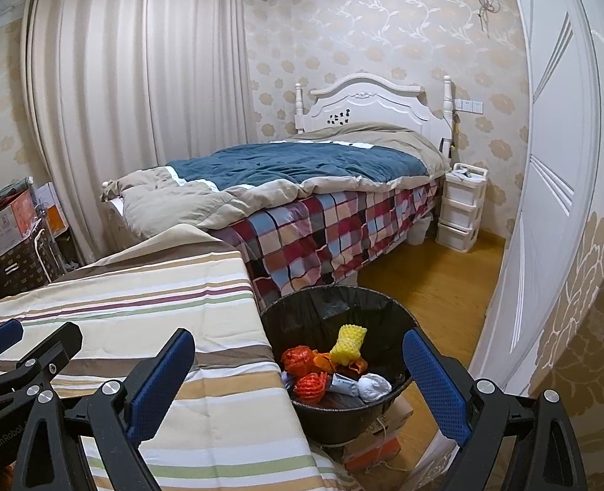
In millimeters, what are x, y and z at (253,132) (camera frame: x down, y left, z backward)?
(-1175, 497, -2593)

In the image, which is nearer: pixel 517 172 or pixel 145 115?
pixel 517 172

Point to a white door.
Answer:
(560,194)

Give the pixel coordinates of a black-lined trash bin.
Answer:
(294, 320)

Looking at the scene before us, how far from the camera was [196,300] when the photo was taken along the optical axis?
0.367 meters

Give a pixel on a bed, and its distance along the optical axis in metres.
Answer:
[298, 181], 0.820 metres

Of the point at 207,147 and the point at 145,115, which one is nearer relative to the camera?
the point at 145,115

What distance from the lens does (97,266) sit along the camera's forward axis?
0.465 m

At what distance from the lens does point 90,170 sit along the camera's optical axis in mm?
1497

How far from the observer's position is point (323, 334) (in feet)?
1.593

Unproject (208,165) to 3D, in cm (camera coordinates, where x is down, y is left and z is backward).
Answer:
(-40.1, 46.4, -124.4)

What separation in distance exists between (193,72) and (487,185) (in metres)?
2.599

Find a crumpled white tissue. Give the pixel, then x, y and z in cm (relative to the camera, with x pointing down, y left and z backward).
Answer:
[375, 387], at (23.0, -12.0, -38.1)

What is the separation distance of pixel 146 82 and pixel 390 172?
1.917 metres

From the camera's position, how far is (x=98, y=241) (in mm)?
1670

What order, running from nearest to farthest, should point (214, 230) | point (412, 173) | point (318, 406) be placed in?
point (318, 406) < point (214, 230) < point (412, 173)

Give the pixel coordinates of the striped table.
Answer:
(146,299)

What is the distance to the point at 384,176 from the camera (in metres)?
1.108

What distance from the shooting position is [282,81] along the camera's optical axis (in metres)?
2.529

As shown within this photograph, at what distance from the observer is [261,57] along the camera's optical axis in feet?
7.708

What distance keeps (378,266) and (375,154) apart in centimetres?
66.6

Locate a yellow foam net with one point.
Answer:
[348,344]

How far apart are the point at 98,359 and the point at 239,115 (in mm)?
2587
